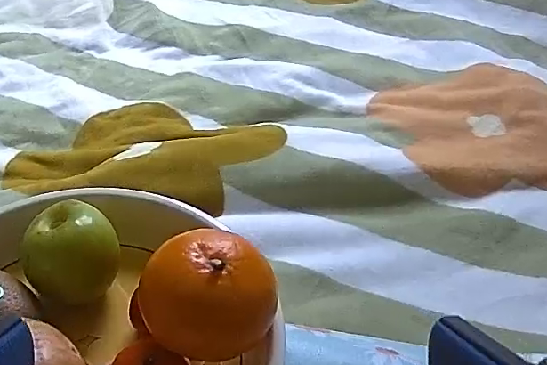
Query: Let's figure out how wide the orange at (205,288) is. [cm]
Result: About 6.0 centimeters.
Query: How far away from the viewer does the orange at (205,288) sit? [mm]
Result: About 271 millimeters.
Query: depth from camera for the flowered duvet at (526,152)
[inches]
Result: About 27.8 inches.
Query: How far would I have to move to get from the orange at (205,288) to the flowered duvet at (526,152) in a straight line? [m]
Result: About 0.564 meters.
